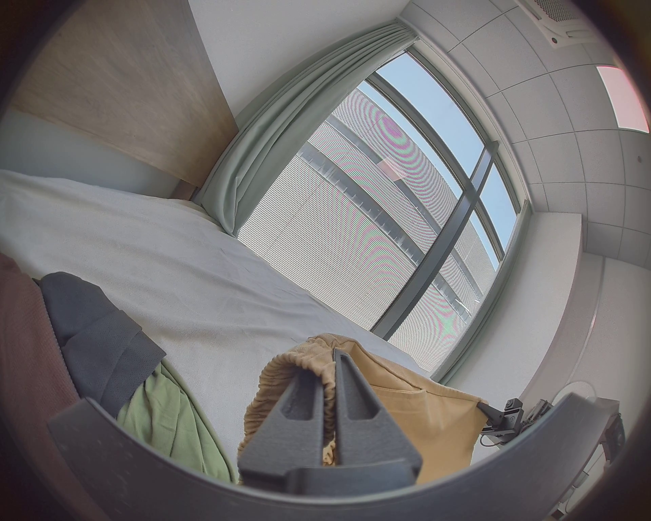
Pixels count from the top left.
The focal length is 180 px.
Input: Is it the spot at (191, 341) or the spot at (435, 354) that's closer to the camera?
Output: the spot at (191, 341)
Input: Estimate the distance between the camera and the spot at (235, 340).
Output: 0.27 meters
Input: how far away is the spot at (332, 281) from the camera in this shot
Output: 1.21 meters
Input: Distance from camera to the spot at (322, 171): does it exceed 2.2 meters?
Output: no
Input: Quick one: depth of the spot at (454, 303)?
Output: 1.47 meters
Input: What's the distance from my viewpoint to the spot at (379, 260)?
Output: 1.29 meters
